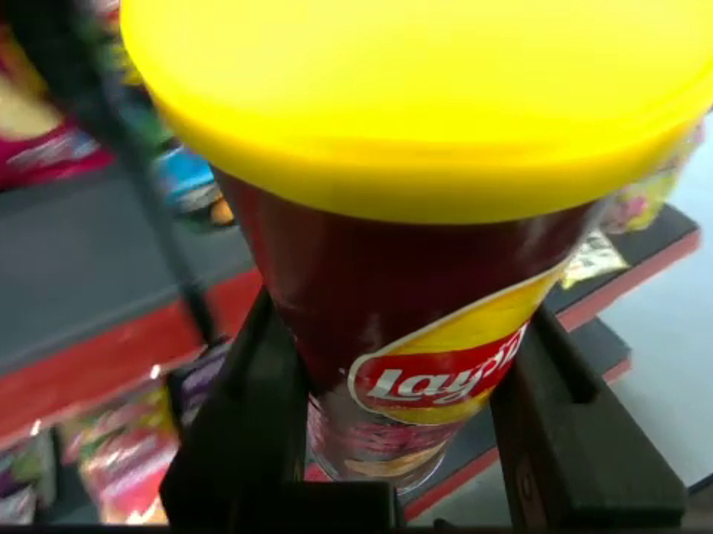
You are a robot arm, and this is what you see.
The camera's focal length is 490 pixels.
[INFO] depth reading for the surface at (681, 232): 91.7 centimetres
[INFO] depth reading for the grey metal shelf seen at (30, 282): 31.5 centimetres
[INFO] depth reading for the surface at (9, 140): 35.2 centimetres
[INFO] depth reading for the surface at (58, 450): 65.5 centimetres
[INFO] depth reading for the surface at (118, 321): 29.0 centimetres
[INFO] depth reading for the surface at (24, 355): 27.7 centimetres
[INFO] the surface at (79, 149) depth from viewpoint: 38.4 centimetres
